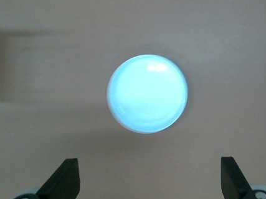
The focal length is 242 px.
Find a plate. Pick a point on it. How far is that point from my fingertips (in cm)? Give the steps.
Where the fingertips would meet: at (150, 161), depth ≈ 16.4 cm
Plate: at (147, 92), depth ≈ 58.3 cm
Ahead = object depth − fingertip depth = 58.3 − 16.4 = 41.9 cm
Right of the fingertips ≈ -3.4 cm
Down from the fingertips ≈ -1.5 cm
Distance = √(ahead² + right² + down²) = √(41.9² + (-3.4)² + (-1.5)²) = 42.1 cm
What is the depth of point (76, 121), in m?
0.58
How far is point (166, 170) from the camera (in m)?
0.58
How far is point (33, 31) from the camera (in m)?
0.58
